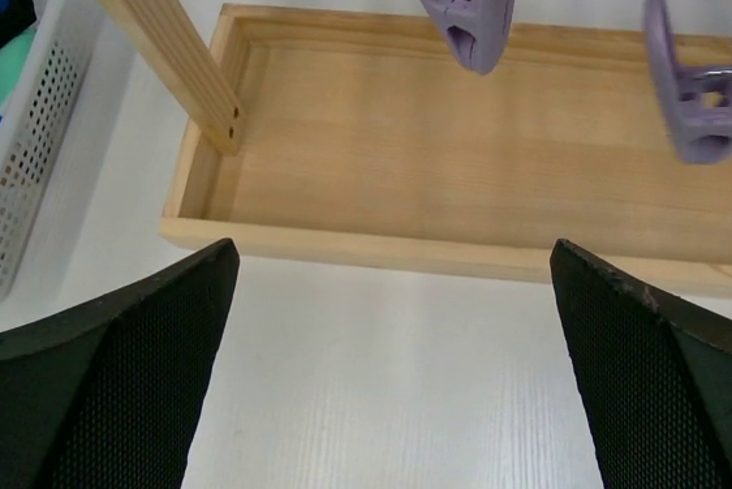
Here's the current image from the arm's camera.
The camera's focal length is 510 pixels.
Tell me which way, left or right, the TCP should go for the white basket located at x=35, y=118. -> left
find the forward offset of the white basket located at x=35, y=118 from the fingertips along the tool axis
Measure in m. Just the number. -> 0.244
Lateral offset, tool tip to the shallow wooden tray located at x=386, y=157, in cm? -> left 1.3
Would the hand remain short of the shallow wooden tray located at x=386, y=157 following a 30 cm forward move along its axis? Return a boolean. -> False
